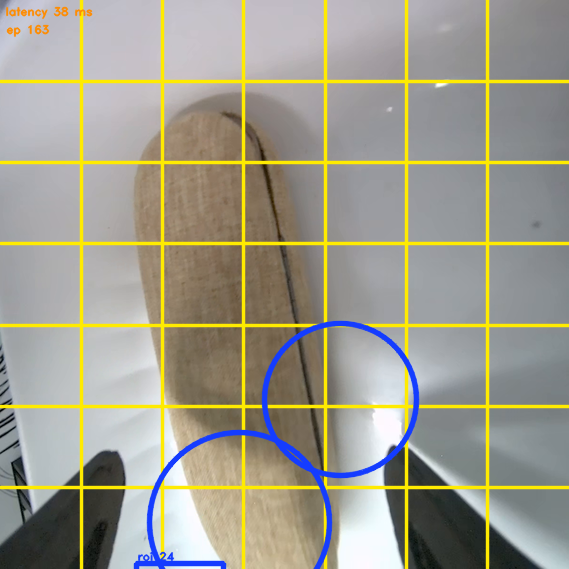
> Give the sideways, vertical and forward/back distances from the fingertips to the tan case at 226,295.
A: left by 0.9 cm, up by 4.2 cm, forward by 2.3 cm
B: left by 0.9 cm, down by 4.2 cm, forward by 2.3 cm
A: left by 0.9 cm, up by 4.2 cm, forward by 2.3 cm
